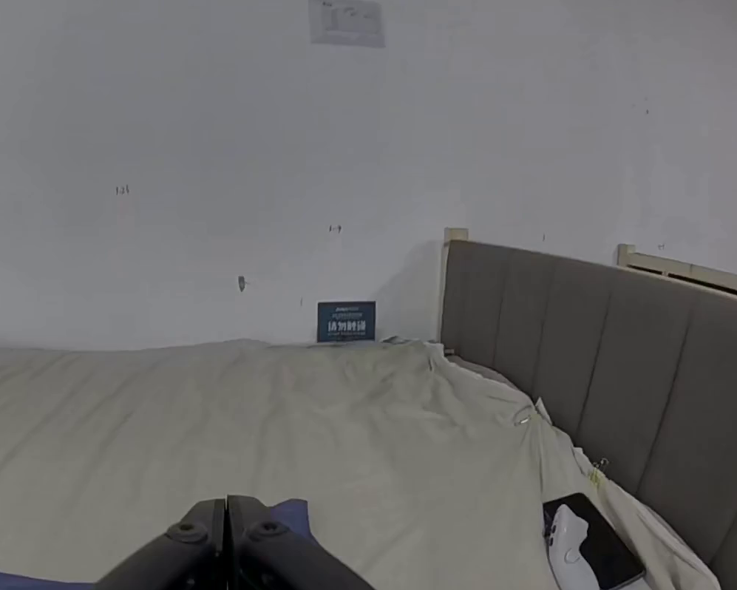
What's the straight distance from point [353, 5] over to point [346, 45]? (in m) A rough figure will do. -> 0.15 m
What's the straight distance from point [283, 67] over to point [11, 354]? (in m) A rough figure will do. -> 1.15 m
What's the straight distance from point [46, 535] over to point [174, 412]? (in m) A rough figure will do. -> 0.37 m
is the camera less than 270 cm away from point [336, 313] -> Yes
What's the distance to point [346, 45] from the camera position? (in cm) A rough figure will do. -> 113 cm
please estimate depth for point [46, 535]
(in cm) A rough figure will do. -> 33 cm
